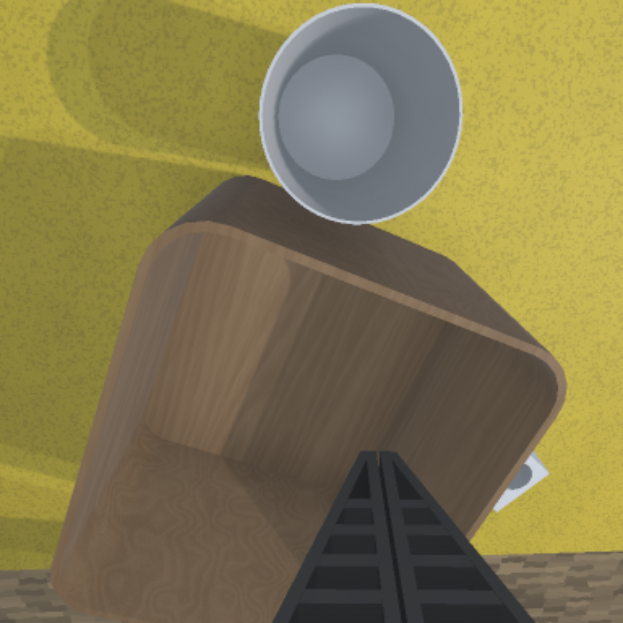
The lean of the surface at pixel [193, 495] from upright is 0°.
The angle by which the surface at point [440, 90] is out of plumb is 0°.
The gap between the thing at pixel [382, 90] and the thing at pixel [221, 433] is 1.5 centimeters.
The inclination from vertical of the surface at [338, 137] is 90°.
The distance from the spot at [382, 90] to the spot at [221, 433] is 28.5 centimeters.
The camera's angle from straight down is 22°.
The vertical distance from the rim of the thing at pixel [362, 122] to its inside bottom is 13.5 centimeters.
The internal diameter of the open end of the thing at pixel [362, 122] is 7.5 centimeters.
